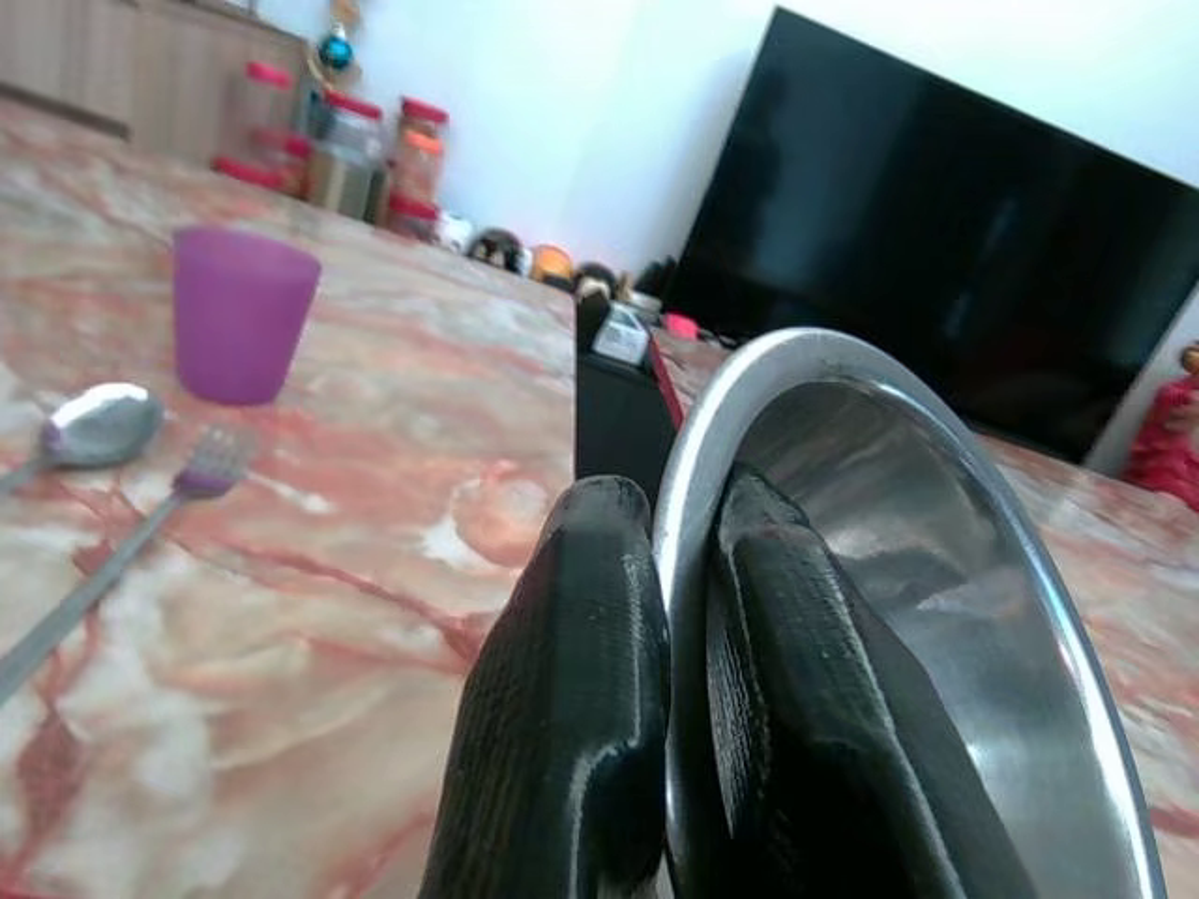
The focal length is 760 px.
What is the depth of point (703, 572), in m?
0.082
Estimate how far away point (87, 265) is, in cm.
53.2
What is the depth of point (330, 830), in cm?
20.7
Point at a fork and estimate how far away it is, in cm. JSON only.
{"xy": [113, 562], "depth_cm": 27.2}
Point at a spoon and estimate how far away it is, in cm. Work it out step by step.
Pixel: (98, 424)
Edges: (68, 400), (86, 467)
Size in pixels = sqrt((86 - 68)^2 + (467 - 400)^2) = 69 px
True size ≈ 3.0 cm
Distance = focal length * true size / size in pixels = 760 * 3.0 / 69 = 33.0 cm
